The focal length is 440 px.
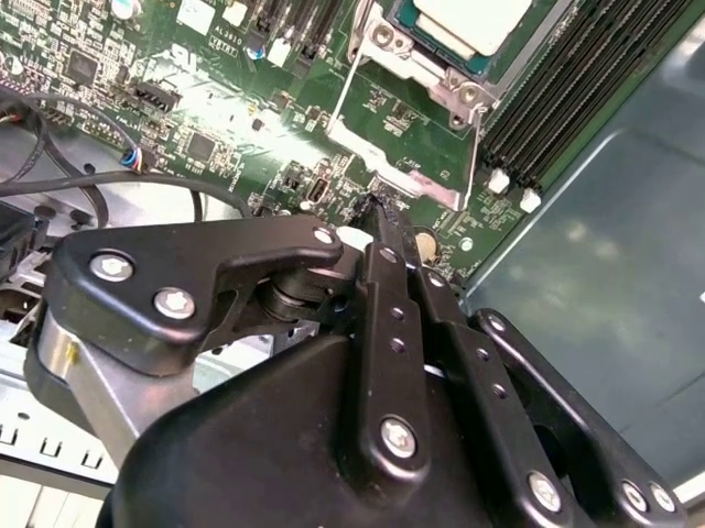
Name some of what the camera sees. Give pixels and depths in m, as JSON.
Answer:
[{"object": "cpu", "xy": [468, 20], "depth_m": 0.178}, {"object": "green motherboard", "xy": [221, 122], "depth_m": 0.206}]

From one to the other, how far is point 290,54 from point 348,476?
166 millimetres

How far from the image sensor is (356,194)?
0.228 metres

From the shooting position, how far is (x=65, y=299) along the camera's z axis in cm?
6.8

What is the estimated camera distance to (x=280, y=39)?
0.175 meters

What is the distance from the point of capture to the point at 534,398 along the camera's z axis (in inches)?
4.29

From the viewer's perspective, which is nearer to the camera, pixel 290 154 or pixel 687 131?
pixel 687 131

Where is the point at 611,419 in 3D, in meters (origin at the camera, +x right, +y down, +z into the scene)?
(0.089, 0.054, 0.147)

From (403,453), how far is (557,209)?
19.1 cm

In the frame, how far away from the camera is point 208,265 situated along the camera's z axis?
0.280ft

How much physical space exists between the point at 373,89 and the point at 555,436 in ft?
0.523

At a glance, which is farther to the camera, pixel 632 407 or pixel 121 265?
pixel 632 407

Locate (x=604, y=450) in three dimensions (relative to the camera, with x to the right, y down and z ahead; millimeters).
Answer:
(54, 41, 92)

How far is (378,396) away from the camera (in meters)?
0.071

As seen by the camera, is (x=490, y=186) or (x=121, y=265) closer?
(x=121, y=265)

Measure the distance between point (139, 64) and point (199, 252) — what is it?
149 mm

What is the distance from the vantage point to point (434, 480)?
7.0 centimetres

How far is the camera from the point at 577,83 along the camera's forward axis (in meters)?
0.198
